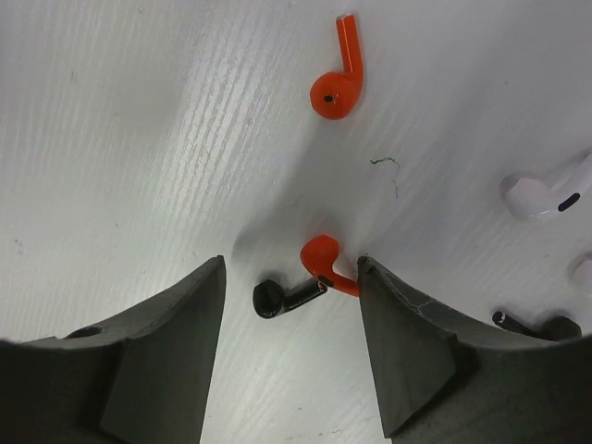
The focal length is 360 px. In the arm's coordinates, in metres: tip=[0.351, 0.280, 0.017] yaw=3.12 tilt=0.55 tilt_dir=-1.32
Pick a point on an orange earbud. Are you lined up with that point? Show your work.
Orange earbud: at (319, 253)
Where the gripper would land: (293, 257)
Offset right in the image ≈ 0.012 m
Offset up in the image ≈ 0.006 m
Image right, in the arm's axes = (cos(yaw), sin(yaw)) = (cos(3.12), sin(3.12)) = (-1.000, 0.022)
Image up, in the arm's axes = (-sin(yaw), cos(yaw)) = (-0.022, -1.000)
Move = offset right × image right + offset up × image up = 0.012 × (-1.000, 0.022) + 0.006 × (-0.022, -1.000) = (-0.012, -0.006) m
New position = tip + move = (0.351, 0.280) + (-0.012, -0.006) = (0.339, 0.274) m
Distance to move = √((-0.012)² + (-0.006)²) = 0.013 m
Lined up (within 0.02 m)? 0.013 < 0.02, so yes
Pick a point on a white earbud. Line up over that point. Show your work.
White earbud: at (529, 199)
Where the gripper would land: (293, 257)
Offset right in the image ≈ 0.083 m
Offset up in the image ≈ 0.034 m
Image right, in the arm's axes = (cos(yaw), sin(yaw)) = (cos(3.12), sin(3.12)) = (-1.000, 0.022)
Image up, in the arm's axes = (-sin(yaw), cos(yaw)) = (-0.022, -1.000)
Move = offset right × image right + offset up × image up = 0.083 × (-1.000, 0.022) + 0.034 × (-0.022, -1.000) = (-0.084, -0.032) m
New position = tip + move = (0.351, 0.280) + (-0.084, -0.032) = (0.267, 0.248) m
Distance to move = √((-0.084)² + (-0.032)²) = 0.090 m
Lined up before moving (within 0.02 m)? 0.090 ≥ 0.02, so no
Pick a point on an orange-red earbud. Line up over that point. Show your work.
Orange-red earbud: at (336, 92)
Where the gripper would land: (293, 257)
Offset right in the image ≈ 0.017 m
Offset up in the image ≈ 0.067 m
Image right, in the arm's axes = (cos(yaw), sin(yaw)) = (cos(3.12), sin(3.12)) = (-1.000, 0.022)
Image up, in the arm's axes = (-sin(yaw), cos(yaw)) = (-0.022, -1.000)
Move = offset right × image right + offset up × image up = 0.017 × (-1.000, 0.022) + 0.067 × (-0.022, -1.000) = (-0.018, -0.067) m
New position = tip + move = (0.351, 0.280) + (-0.018, -0.067) = (0.333, 0.213) m
Distance to move = √((-0.018)² + (-0.067)²) = 0.069 m
Lined up before moving (within 0.02 m)? 0.069 ≥ 0.02, so no
